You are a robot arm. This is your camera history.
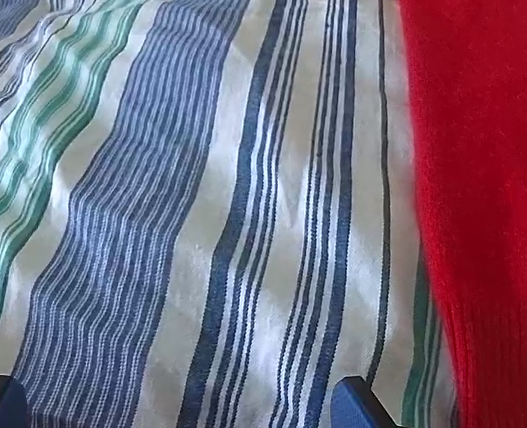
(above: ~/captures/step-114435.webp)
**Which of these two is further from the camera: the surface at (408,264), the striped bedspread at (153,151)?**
The striped bedspread at (153,151) is further away.

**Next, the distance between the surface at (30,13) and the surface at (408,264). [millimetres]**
Looks like 321 mm.

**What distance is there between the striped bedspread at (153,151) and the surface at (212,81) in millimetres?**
I'd say 48 mm.

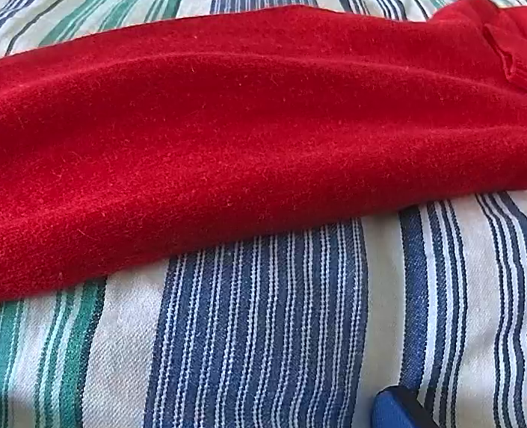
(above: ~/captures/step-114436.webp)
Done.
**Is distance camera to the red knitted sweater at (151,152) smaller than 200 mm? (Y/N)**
Y

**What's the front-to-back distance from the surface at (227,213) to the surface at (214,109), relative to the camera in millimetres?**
Depth difference is 20 mm.

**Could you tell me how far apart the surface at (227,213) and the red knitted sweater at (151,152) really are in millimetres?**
I'd say 27 mm.

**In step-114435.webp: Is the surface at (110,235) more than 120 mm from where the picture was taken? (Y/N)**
Y

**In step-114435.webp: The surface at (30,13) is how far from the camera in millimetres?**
Somewhere near 302 mm.

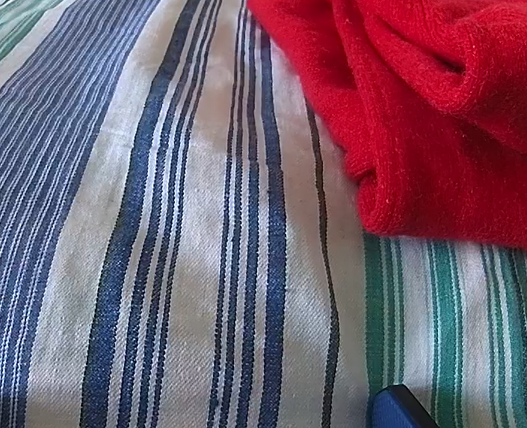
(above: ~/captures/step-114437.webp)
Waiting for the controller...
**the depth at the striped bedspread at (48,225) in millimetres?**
The depth is 116 mm.

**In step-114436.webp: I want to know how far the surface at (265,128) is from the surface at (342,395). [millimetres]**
That's roughly 76 mm.

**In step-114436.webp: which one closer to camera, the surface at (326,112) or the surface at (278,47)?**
The nearer one is the surface at (326,112).

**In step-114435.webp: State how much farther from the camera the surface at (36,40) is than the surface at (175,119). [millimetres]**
About 69 mm.

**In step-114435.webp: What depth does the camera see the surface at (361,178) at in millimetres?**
Depth: 174 mm.

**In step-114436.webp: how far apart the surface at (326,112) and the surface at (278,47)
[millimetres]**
Around 39 mm.

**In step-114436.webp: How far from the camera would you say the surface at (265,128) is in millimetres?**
Looks like 131 mm.

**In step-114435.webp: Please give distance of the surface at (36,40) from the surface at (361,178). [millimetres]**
Around 237 mm, point to point.

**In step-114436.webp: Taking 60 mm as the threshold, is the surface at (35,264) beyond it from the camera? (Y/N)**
Y

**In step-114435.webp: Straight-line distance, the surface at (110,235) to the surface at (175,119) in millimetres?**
Roughly 64 mm.

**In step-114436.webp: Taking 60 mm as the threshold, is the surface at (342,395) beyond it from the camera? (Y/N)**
Y

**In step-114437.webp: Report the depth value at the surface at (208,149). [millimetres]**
Estimated at 142 mm.

